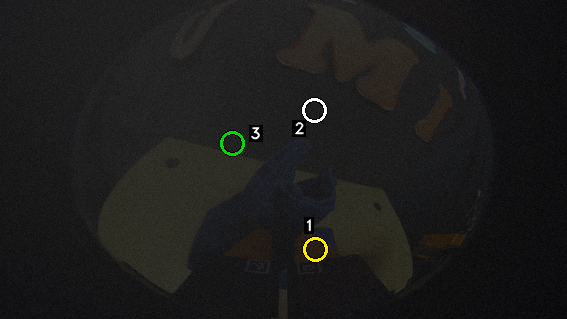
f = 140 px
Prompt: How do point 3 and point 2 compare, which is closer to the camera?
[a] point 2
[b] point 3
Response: [a] point 2

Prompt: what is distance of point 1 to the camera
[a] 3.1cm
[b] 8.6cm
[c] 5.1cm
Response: [b] 8.6cm

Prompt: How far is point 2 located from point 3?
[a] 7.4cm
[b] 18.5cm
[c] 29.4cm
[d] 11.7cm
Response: [c] 29.4cm

